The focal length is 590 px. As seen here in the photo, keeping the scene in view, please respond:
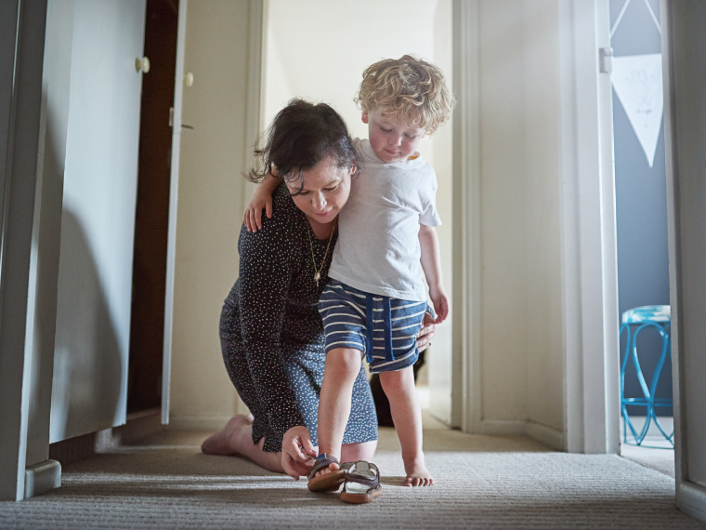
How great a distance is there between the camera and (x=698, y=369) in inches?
38.5

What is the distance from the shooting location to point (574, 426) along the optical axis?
65.8 inches

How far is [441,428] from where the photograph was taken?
2.25 m

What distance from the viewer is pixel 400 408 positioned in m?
1.22

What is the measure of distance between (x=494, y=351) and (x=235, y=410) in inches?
37.6

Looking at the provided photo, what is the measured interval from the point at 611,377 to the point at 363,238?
0.93 metres

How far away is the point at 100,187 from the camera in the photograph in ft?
4.71

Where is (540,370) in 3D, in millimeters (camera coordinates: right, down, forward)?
(626, 353, 1997)

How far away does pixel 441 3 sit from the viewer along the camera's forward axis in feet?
8.63

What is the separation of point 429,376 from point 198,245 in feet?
4.85

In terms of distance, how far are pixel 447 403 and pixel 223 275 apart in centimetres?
99

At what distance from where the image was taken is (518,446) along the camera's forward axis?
180cm

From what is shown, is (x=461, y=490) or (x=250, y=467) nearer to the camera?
(x=461, y=490)

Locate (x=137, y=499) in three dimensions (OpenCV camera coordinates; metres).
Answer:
(-0.37, 0.40, 1.01)

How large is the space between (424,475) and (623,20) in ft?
8.08

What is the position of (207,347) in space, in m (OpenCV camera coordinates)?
(-0.52, 0.30, 2.13)

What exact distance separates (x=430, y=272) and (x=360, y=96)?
428 mm

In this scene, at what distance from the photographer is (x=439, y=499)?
105 centimetres

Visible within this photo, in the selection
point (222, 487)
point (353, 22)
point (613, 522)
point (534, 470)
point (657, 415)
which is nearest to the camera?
point (613, 522)

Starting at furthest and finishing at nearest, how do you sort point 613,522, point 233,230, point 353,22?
point 353,22, point 233,230, point 613,522

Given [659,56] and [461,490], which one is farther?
[659,56]

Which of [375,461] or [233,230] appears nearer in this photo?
[375,461]

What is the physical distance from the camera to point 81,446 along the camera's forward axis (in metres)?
1.50
